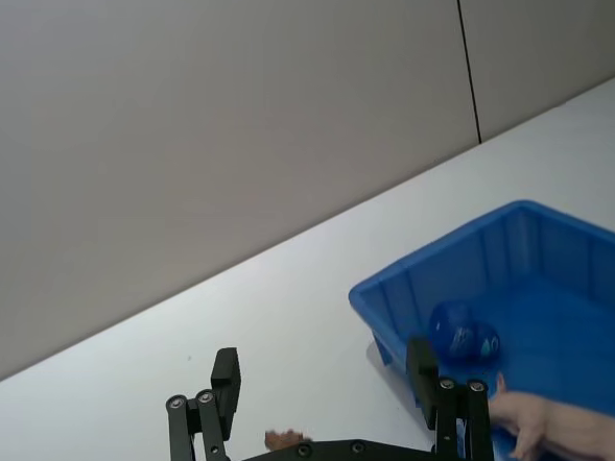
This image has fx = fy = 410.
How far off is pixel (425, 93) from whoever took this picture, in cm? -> Maybe 56.5 cm.
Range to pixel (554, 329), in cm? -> Roughly 30.8 cm.
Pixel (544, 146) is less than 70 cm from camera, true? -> yes
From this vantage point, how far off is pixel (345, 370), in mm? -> I'd estimate 346 mm.
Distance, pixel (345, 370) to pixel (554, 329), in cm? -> The distance is about 16.3 cm.
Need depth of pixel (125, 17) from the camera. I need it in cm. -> I'd estimate 41.3 cm.
